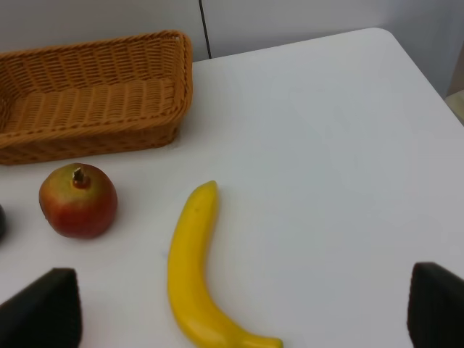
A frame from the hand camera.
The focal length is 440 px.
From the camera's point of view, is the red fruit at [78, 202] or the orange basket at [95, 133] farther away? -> The orange basket.
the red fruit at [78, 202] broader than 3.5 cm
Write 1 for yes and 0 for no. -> 1
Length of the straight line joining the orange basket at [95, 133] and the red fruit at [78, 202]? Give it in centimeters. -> 10 cm.
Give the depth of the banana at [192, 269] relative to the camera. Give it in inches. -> 15 in.
